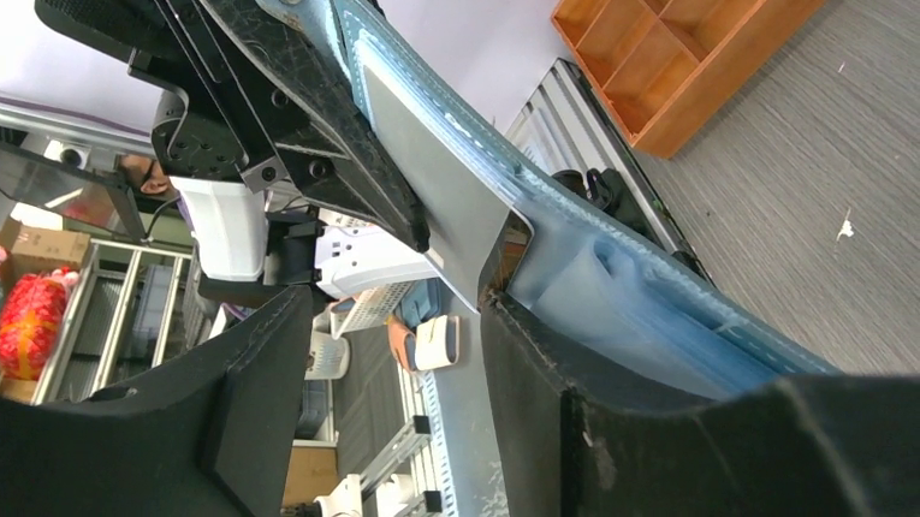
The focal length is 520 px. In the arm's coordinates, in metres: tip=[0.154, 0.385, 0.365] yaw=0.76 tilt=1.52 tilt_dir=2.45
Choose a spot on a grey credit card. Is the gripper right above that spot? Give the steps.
Grey credit card: pixel (429, 168)
Going straight down, the gripper lands: right of the image
Offset right in the image: about 0.041 m, ignoring height (the point only appears left of the landing spot because of the viewpoint)
Offset up in the image: about 0.014 m
Image right, in the arm's axes = (cos(yaw), sin(yaw)) = (cos(0.76), sin(0.76)) = (0.725, 0.689)
Image up, in the arm's axes = (-sin(yaw), cos(yaw)) = (-0.689, 0.725)
Move = offset right * image right + offset up * image up = 0.041 * (0.725, 0.689) + 0.014 * (-0.689, 0.725) = (0.020, 0.038) m
Goal = tip + move = (0.154, 0.385) + (0.020, 0.038) = (0.174, 0.423) m
Distance to move = sqrt(0.020^2 + 0.038^2) = 0.043 m
Lined up (within 0.02 m)? 0.043 >= 0.02, so no
